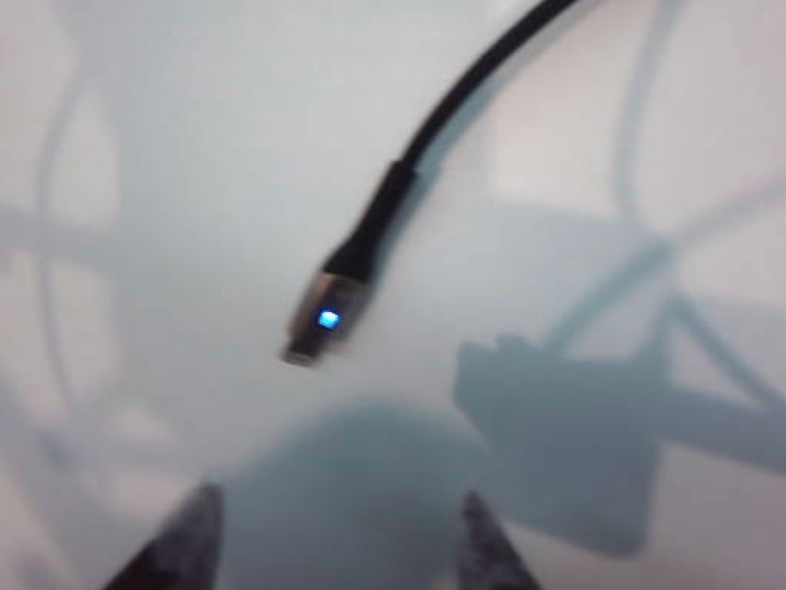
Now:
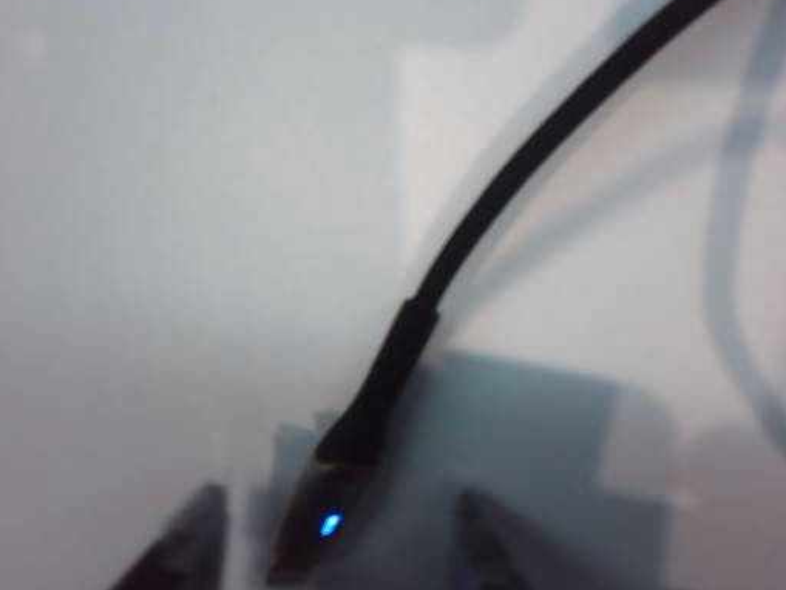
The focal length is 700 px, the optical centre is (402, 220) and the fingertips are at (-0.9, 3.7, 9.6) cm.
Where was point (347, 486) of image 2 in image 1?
[343, 292]
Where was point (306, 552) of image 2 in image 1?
[312, 340]
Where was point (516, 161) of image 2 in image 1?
[477, 66]
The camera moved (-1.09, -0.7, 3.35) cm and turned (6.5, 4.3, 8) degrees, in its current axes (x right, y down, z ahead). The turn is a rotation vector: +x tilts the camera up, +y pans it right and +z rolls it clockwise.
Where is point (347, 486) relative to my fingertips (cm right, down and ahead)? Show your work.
Match in image 1: (343, 292)
Lens distortion: small
Without the rotation = (343, 292) rotated by (-6.5, -4.3, -8) degrees = (305, 386)
Disparity in y = 386 − 486 = -100 px
Pixels from centre = 386 − 220 = 166 px
Depth = (focal length × move down − pixels from centre × move ahead) / disparity = (700 × (-0.7) − 166 × 3.35) / (-100) = (-490 − 556.1) / (-100) = -1046.1 / (-100) = 10.5 cm
Right of the camera = (x − centre x) × depth / focal length = (347 − 402) × 10.5 / 700 = -0.8 cm
Down from the camera = (y − centre y) × depth / focal length = (486 − 220) × 10.5 / 700 = 4.0 cm
From the fingertips = (right, down, depth) − fingertips = (-0.8, 4.0, 10.5) − (-0.9, 3.7, 9.6) = (0.1, 0.3, 0.9) cm
Between the fingers? maybe
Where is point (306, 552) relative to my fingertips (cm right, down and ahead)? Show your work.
Match in image 1: (312, 340)
Lens distortion: small
Without the rotation = (312, 340) rotated by (-6.5, -4.3, -8) degrees = (279, 441)
Disparity in y = 441 − 552 = -111 px
Pixels from centre = 441 − 220 = 221 px
Depth = (focal length × move down − pixels from centre × move ahead) / disparity = (700 × (-0.7) − 221 × 3.35) / (-111) = (-490 − 740.35) / (-111) = -1230.35 / (-111) = 11.1 cm
Right of the camera = (x − centre x) × depth / focal length = (306 − 402) × 11.1 / 700 = -1.5 cm
Down from the camera = (y − centre y) × depth / focal length = (552 − 220) × 11.1 / 700 = 5.3 cm
From the fingertips = (right, down, depth) − fingertips = (-1.5, 5.3, 11.1) − (-0.9, 3.7, 9.6) = (-0.6, 1.6, 1.5) cm
Between the fingers? no
